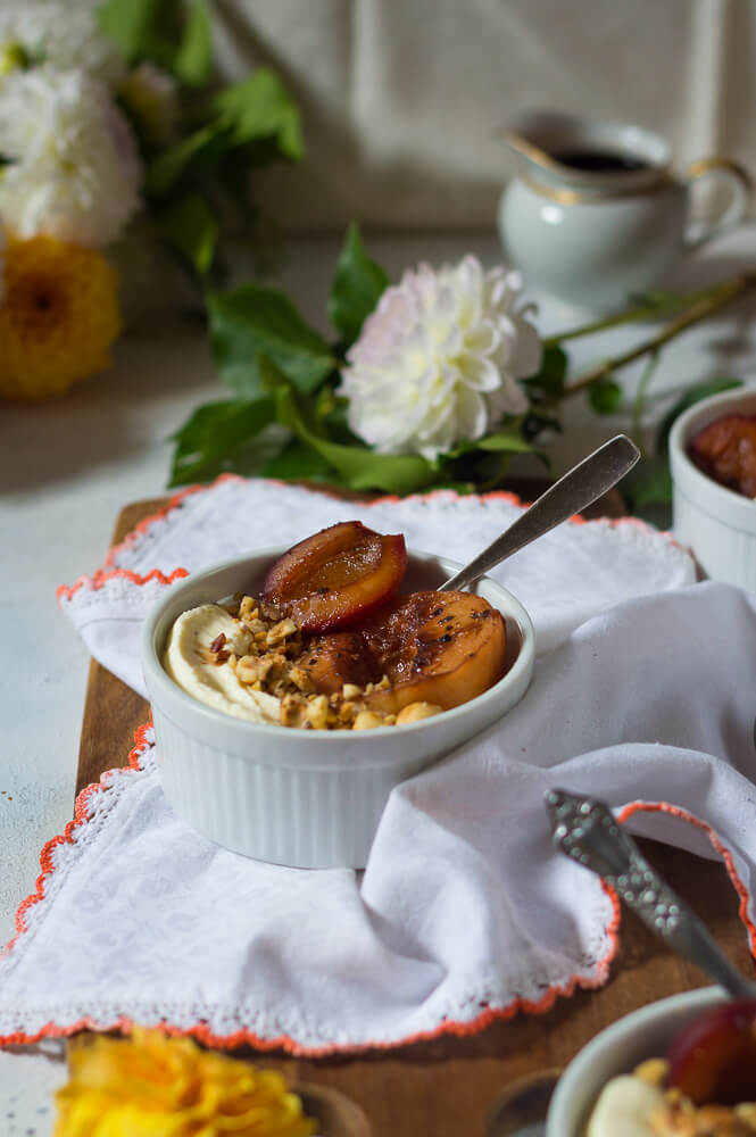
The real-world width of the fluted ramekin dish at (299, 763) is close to 86 millimetres.
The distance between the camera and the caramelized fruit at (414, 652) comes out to 448 millimetres.
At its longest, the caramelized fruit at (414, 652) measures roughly 48 millimetres.
